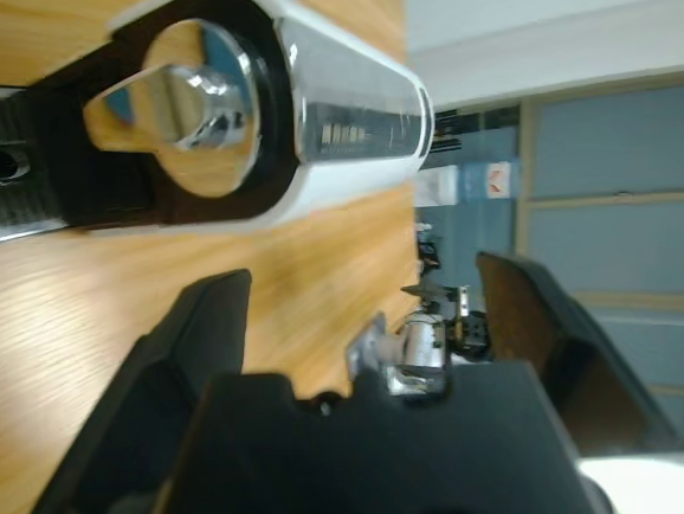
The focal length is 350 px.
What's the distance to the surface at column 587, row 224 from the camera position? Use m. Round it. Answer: 2.2 m.
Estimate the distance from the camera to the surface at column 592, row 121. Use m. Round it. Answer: 2.1 m.
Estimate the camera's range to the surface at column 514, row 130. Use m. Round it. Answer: 2.3 m.
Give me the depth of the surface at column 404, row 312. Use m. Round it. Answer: 1.0 m.
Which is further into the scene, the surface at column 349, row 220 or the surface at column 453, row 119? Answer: The surface at column 453, row 119.
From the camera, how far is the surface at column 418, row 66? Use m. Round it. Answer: 2.3 m.
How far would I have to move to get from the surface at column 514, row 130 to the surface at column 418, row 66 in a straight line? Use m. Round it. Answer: 0.7 m.
